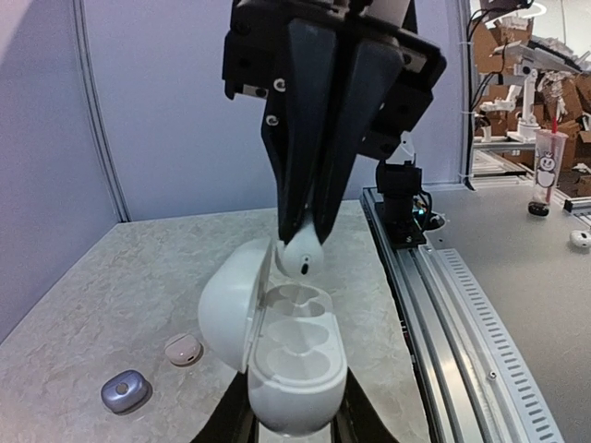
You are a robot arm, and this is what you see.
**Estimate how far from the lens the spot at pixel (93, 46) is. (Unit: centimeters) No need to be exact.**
70 cm

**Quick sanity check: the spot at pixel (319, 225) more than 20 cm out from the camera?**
no

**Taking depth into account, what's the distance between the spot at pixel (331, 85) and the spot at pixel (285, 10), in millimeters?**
41 mm

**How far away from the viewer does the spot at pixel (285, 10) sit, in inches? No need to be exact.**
4 in

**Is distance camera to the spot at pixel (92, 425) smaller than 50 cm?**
yes

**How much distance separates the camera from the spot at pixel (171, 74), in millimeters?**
730 mm

